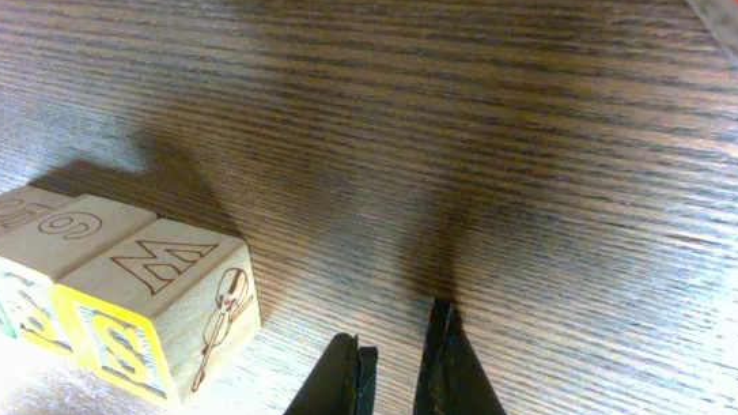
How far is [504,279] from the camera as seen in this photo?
0.085m

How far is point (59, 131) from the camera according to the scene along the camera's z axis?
0.123 m

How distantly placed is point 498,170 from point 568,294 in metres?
0.027

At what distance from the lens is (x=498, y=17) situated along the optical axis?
0.065m

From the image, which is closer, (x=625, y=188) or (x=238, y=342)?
(x=625, y=188)

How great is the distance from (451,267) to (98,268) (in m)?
0.078

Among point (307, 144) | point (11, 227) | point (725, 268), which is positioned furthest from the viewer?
point (11, 227)

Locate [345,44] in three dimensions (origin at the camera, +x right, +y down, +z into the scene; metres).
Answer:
(-0.004, -0.029, 0.077)

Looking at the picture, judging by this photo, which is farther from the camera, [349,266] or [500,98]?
[349,266]

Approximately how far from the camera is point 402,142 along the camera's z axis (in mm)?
81

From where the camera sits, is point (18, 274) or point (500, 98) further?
point (18, 274)

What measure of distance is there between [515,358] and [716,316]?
0.119 ft

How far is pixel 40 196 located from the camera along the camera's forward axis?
0.129m

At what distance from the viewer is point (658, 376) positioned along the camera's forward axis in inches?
3.19

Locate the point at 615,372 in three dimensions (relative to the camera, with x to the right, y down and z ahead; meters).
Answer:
(0.047, 0.031, 0.084)

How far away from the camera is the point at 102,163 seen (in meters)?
0.121

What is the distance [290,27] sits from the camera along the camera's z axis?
8.0 centimetres

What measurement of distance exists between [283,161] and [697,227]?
0.075 m

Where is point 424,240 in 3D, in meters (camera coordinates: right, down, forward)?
(0.011, 0.006, 0.088)

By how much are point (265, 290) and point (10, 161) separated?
0.099 m

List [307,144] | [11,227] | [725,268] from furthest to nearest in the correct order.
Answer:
1. [11,227]
2. [307,144]
3. [725,268]

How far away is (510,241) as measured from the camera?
0.265 feet
